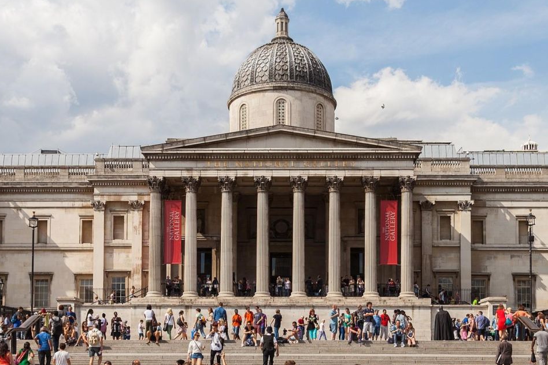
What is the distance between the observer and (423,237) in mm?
56231

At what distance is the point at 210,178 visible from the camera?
167ft

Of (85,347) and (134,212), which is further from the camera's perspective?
(134,212)

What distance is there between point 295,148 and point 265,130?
6.62 ft

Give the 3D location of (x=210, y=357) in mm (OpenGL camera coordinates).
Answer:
(-2442, -6767, -33997)

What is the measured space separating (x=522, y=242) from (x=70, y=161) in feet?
105

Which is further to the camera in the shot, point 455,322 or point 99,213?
point 99,213

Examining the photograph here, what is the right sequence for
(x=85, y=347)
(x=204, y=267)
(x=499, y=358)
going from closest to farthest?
(x=499, y=358), (x=85, y=347), (x=204, y=267)

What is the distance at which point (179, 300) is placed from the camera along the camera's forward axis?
48.8 m

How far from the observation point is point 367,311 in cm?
4147

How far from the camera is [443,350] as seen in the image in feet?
127

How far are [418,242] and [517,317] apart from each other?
2006cm

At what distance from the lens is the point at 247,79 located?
58.3m

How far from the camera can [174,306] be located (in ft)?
159

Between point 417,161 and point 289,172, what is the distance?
35.3ft

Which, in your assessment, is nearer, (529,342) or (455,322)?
(529,342)

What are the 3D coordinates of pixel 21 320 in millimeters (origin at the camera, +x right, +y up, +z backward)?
(-11907, -6506, -41578)

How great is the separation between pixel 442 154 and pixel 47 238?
89.7 feet

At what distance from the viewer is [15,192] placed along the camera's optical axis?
5857 cm

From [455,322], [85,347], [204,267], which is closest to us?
[85,347]

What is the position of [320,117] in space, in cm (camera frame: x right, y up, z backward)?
(305, 426, -5779)

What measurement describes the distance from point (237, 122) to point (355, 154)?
36.2ft

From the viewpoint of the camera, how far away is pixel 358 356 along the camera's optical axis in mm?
37755
